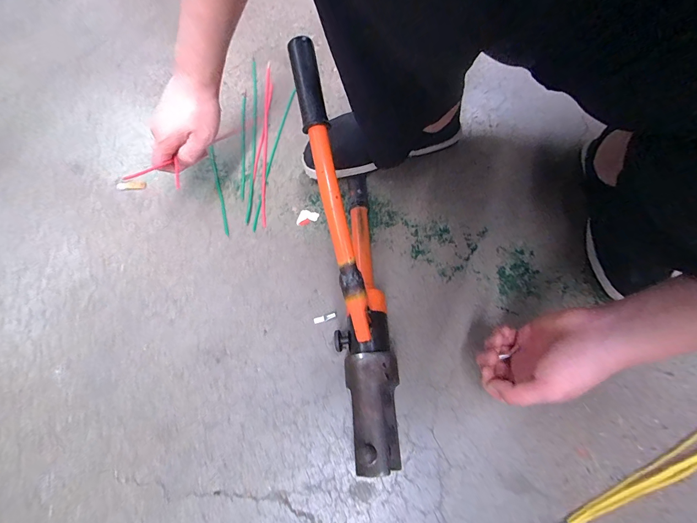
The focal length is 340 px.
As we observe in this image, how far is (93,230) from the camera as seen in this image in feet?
1.71

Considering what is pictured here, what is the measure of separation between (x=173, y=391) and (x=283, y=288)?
18.9 centimetres

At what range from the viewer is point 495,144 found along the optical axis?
1.925 ft

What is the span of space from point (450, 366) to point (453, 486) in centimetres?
13.3

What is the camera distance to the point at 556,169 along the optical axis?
1.842 feet

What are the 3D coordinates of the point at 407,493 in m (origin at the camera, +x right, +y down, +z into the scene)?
(0.066, 0.262, 0.383)

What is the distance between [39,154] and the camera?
57.9cm

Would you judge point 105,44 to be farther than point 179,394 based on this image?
Yes

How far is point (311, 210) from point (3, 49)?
73.7 cm

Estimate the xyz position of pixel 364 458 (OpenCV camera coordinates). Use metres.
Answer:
(0.016, 0.196, 0.339)

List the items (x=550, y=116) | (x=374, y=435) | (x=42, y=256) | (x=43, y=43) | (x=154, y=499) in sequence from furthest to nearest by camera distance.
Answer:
(x=43, y=43) → (x=550, y=116) → (x=42, y=256) → (x=154, y=499) → (x=374, y=435)

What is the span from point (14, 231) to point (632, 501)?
886 mm

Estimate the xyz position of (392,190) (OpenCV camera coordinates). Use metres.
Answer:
(0.072, -0.115, 0.554)

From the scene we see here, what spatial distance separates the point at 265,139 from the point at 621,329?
556 millimetres

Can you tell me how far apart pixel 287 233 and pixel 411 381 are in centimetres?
27.7

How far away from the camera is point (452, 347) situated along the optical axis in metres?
0.45

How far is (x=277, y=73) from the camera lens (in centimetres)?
65.3

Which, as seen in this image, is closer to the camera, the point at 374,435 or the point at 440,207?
the point at 374,435

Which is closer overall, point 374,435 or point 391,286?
point 374,435

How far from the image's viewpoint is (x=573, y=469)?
38.6 centimetres

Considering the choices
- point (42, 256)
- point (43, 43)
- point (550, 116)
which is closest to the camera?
point (42, 256)

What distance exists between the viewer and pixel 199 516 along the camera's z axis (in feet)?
1.25

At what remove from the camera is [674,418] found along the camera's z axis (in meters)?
0.41
